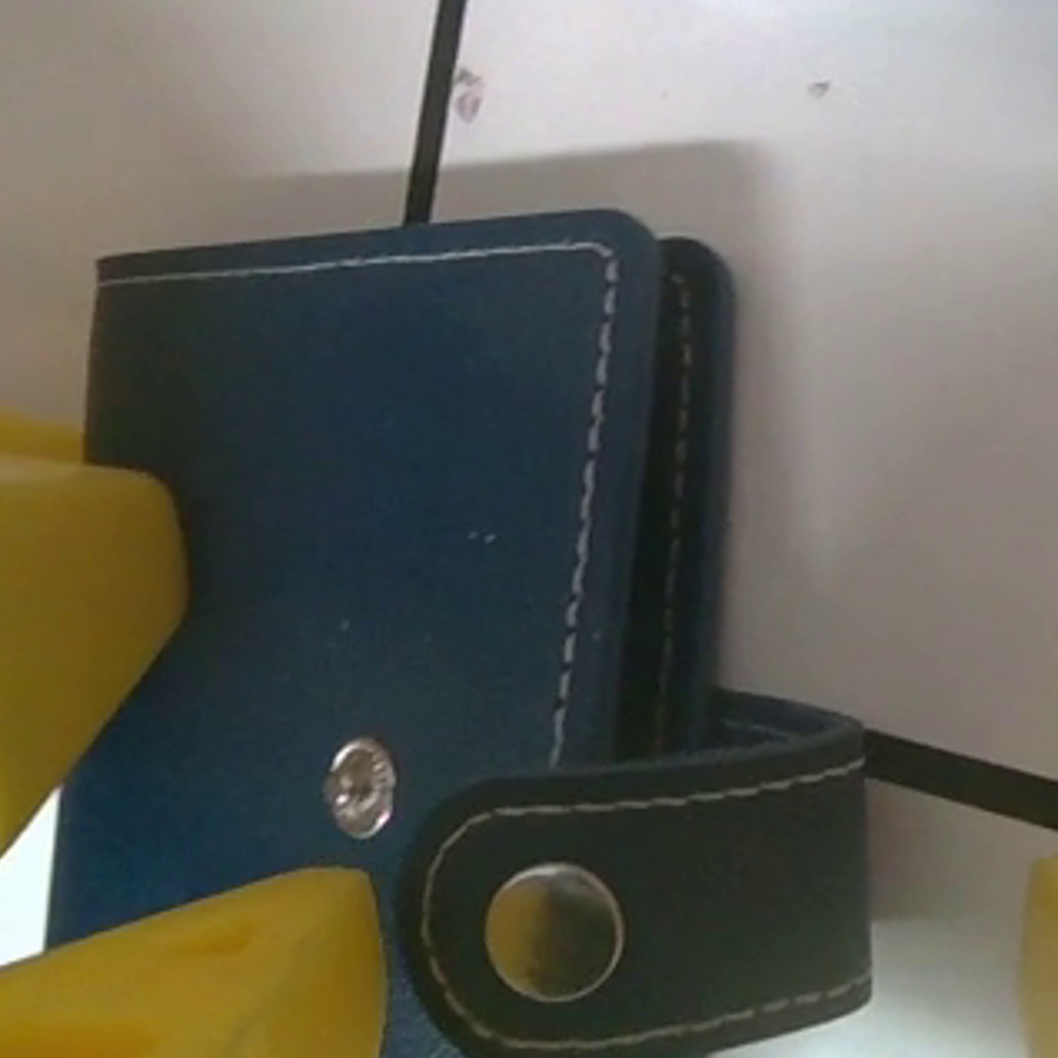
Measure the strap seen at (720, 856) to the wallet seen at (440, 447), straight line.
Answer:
4.3cm
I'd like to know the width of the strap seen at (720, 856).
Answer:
2.2cm
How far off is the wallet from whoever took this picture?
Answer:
11.6cm
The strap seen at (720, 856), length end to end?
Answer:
3.5cm
